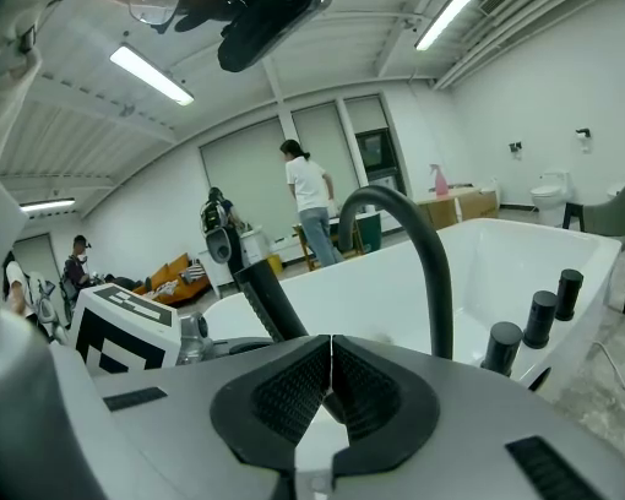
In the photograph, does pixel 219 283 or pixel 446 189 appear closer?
pixel 446 189

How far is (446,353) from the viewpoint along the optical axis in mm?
146

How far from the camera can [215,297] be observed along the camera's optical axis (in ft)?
8.716

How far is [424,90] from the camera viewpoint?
2314 millimetres

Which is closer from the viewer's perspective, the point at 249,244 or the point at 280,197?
the point at 249,244

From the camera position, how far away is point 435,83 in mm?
2134

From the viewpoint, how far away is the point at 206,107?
2.204m

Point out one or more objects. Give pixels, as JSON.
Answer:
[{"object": "handle", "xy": [267, 297]}, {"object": "black curved spout", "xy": [418, 248]}]

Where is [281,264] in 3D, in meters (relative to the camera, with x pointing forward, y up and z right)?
(2.921, -0.223, -0.494)

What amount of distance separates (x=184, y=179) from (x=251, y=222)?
4.782 feet

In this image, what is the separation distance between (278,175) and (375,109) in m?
2.068

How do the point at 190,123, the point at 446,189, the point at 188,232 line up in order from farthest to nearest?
the point at 188,232 → the point at 190,123 → the point at 446,189

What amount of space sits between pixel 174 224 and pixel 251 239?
5.638ft

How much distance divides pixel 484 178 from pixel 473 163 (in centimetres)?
36.4

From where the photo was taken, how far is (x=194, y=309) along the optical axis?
2.406m

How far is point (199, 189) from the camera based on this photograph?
2874 millimetres

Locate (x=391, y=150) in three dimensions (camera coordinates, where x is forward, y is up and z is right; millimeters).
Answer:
(2824, 1780, 1368)

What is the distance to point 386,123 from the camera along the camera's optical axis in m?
2.669
